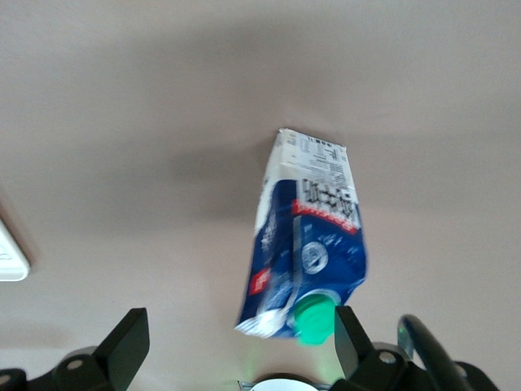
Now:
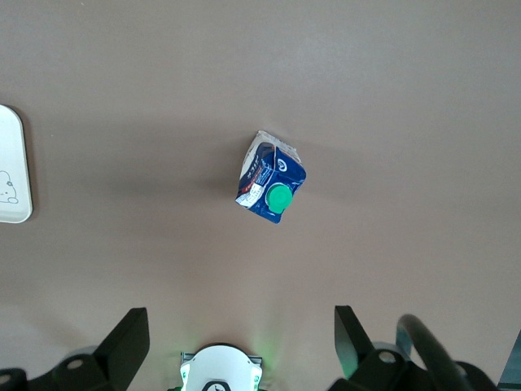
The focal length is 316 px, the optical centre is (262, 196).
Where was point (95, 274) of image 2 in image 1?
[122, 317]
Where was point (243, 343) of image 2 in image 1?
[308, 372]
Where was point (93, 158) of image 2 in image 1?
[69, 200]
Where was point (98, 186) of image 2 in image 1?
[88, 230]
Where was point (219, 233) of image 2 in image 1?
hidden
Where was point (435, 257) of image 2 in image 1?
out of view
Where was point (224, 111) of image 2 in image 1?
[219, 107]
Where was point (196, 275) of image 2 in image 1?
[235, 313]
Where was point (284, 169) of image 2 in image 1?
[320, 264]
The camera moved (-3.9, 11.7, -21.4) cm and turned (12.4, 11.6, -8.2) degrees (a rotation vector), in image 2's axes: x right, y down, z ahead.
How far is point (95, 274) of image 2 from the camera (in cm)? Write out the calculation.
Match in image 1: (122, 317)
Lens distortion: small
Without the rotation = (122, 317) rotated by (-12.4, -11.6, 8.2) degrees = (-14, 395)
Parallax in y = 395 − 274 = 121 px
Pixels from centre = 395 − 196 = 199 px
Depth = (focal length × move down − pixels from centre × move ahead) / parallax = (316 × 11.7 − 199 × (-21.4)) / 121 = (3697.2 − (-4258.6)) / 121 = 7955.8 / 121 = 65.8 cm
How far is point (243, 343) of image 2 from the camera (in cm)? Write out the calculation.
Match in image 1: (308, 372)
Lens distortion: small
Without the rotation = (308, 372) rotated by (-12.4, -11.6, 8.2) degrees = (211, 476)
Parallax in y = 476 − 343 = 133 px
Pixels from centre = 476 − 196 = 280 px
Depth = (focal length × move down − pixels from centre × move ahead) / parallax = (316 × 11.7 − 280 × (-21.4)) / 133 = (3697.2 − (-5992)) / 133 = 9689.2 / 133 = 72.9 cm
